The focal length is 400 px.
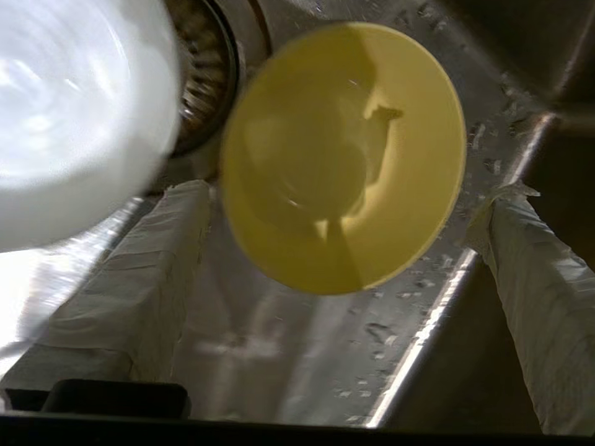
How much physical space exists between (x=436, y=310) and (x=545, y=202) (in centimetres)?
11.3

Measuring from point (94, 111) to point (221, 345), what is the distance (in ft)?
0.522

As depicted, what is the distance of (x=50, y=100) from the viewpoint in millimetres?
180

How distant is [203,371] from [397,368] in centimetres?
15.3

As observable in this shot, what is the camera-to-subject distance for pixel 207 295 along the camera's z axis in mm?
250

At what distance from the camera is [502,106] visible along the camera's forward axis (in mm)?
274

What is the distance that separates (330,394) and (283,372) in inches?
1.81

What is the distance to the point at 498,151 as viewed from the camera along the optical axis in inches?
11.24

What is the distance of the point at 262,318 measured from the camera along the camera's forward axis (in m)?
0.268

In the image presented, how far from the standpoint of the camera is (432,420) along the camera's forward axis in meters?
0.286

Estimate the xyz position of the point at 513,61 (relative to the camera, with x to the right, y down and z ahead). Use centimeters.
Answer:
(14.6, -10.9, 26.4)

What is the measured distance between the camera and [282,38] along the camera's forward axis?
0.209 metres

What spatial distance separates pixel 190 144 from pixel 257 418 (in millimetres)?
198

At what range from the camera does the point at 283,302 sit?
10.63 inches

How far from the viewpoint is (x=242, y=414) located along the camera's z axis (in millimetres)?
278

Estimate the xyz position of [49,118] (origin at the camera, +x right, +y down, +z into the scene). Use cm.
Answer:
(-11.1, -4.7, 18.1)

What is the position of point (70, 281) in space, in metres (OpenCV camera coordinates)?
(-0.119, 0.031, 0.212)

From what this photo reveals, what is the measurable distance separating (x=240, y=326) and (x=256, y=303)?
1.8 centimetres
